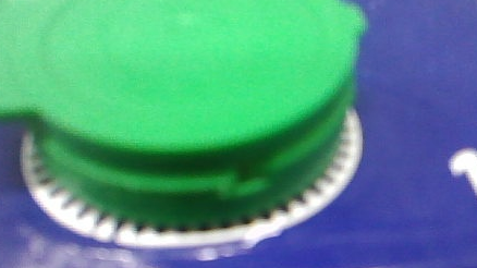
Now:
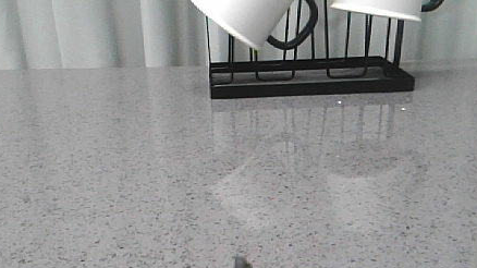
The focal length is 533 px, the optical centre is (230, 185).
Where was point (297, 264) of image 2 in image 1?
out of view
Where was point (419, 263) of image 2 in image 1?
out of view
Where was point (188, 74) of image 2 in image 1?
hidden
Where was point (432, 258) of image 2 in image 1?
out of view
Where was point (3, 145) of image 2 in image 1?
out of view
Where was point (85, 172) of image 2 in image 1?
out of view
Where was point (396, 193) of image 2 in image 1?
out of view
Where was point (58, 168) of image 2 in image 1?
out of view
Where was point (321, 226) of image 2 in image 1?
out of view
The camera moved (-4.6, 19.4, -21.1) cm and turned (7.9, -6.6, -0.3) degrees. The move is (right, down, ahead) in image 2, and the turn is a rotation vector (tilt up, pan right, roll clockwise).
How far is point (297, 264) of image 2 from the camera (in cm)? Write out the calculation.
Match in image 1: out of view, so can't triangulate
Depth ≈ 28.1 cm
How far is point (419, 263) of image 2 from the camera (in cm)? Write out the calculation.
Match in image 1: out of view, so can't triangulate
Depth ≈ 28.0 cm
